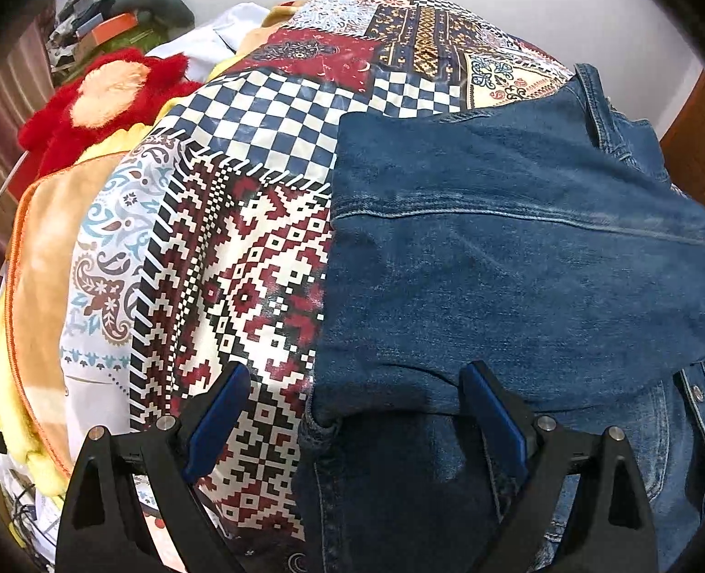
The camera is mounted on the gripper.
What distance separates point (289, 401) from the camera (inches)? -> 5.1 in
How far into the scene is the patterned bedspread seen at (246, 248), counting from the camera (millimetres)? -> 161 mm
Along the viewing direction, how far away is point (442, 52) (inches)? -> 8.3 in
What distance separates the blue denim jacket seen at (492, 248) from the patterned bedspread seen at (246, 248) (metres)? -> 0.137 m
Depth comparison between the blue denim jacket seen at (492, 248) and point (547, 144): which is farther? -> point (547, 144)
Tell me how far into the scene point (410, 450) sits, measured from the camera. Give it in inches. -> 3.7 in
